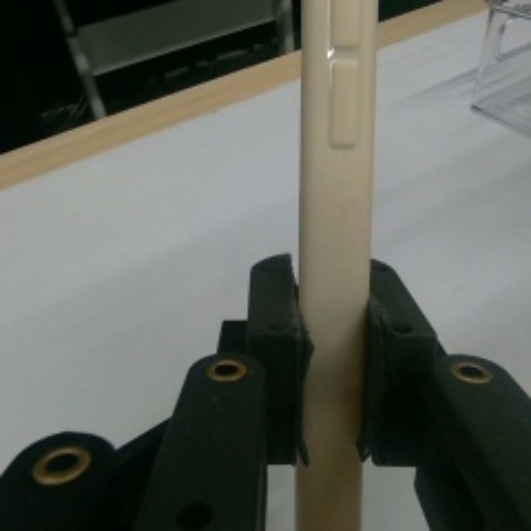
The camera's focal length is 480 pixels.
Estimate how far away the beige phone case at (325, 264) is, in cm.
8.5
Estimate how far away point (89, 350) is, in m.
0.234
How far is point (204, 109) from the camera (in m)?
0.419
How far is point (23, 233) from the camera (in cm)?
30.1
